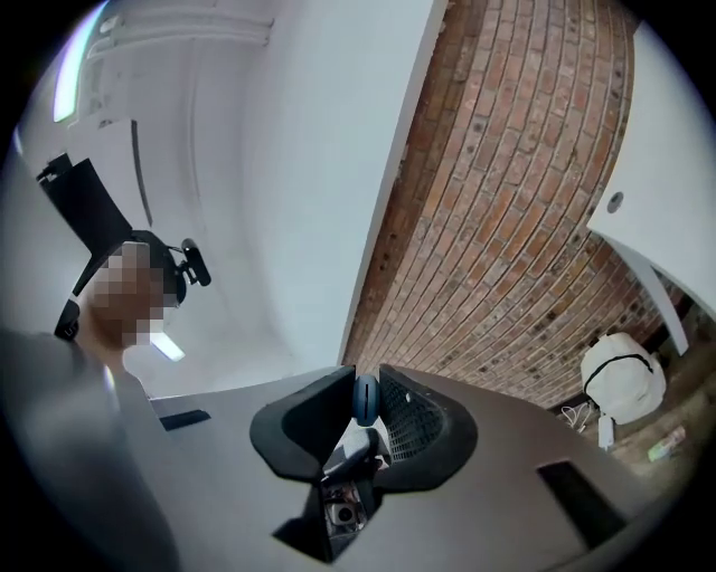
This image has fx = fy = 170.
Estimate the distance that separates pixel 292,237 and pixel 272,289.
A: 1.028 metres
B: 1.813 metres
A: 1.028 metres
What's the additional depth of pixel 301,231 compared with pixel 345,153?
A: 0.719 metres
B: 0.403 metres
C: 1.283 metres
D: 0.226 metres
B: 0.403 metres
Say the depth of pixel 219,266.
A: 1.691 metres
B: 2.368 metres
A: 1.691 metres
